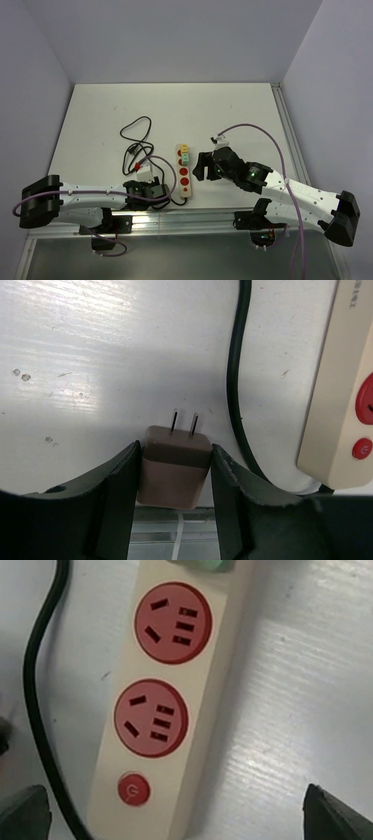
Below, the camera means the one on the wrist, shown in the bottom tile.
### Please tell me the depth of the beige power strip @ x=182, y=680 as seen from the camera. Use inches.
It's about 10 in away.

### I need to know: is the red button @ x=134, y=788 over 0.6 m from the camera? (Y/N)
N.

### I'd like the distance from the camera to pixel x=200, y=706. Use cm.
About 25 cm.

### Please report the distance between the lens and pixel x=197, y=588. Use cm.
That's 25 cm.

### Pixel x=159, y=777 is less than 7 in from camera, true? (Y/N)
N.

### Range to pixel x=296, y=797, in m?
Approximately 0.26 m.

